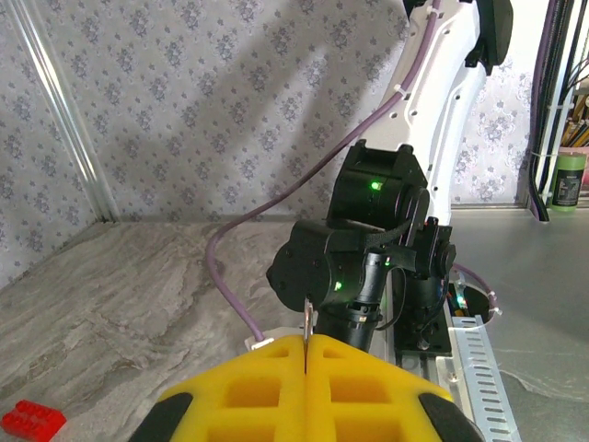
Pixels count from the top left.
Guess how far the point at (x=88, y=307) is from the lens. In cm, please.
61.4 cm
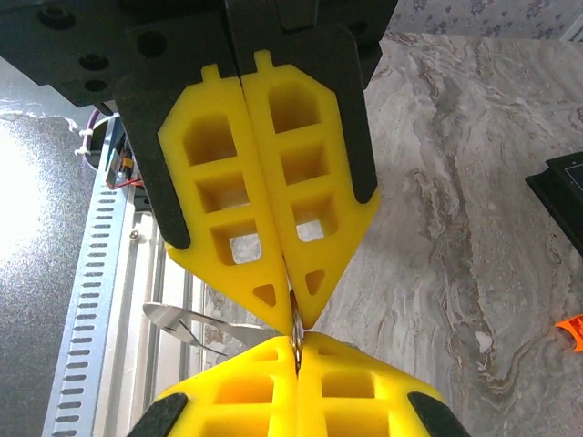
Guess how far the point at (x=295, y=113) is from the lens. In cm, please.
8.3 cm
